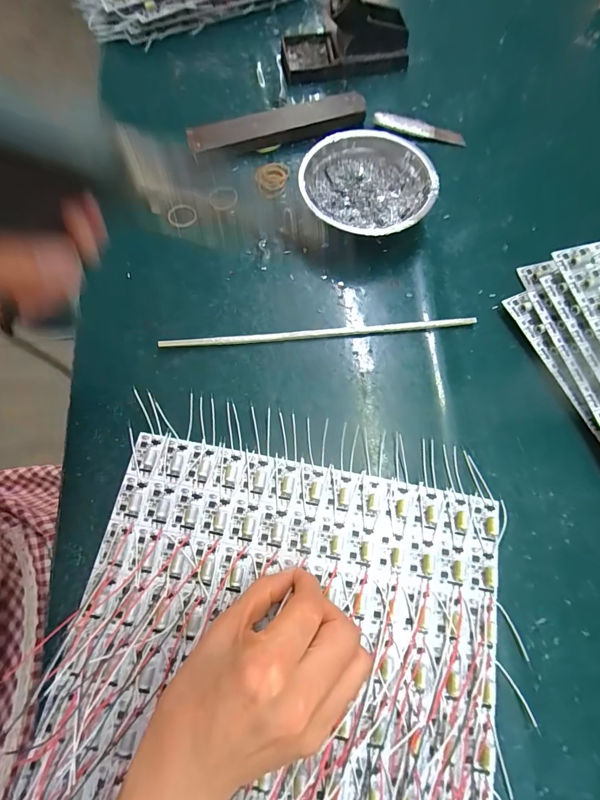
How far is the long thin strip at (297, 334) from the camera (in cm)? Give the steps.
Opposite edges: (159, 346), (476, 322)
Physical size ≈ 28.5 cm
Apparent size = √((476 - 159)² + (346 - 322)²) = 318 px
Focal length ≈ 360 px
Distance = focal length · physical size / apparent size = 360 · 28.5 / 318 = 32.3 cm
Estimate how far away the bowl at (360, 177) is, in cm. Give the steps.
Opposite edges: (298, 183), (439, 183)
Physical size ≈ 14.0 cm
Apparent size = 439 - 298 = 141 px
Distance = focal length · physical size / apparent size = 360 · 14.0 / 141 = 35.7 cm
